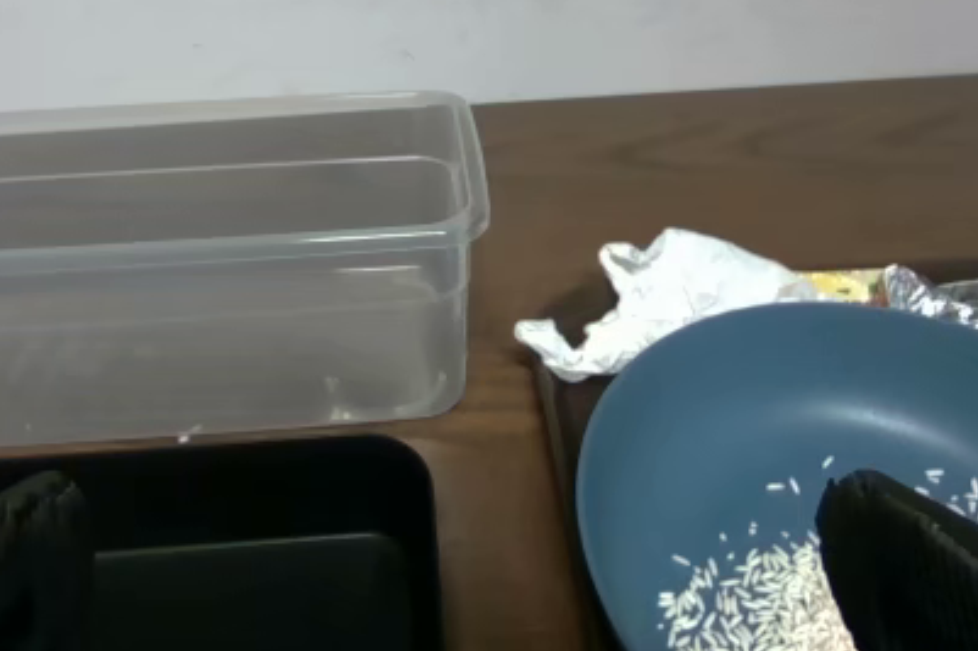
* **remaining stroke from fingertips to the dark-blue bowl at pixel (x=784, y=384):** 0.183 m.
* **L/R offset from the gripper to the dark-blue bowl at pixel (x=784, y=384):** 0.130 m right.
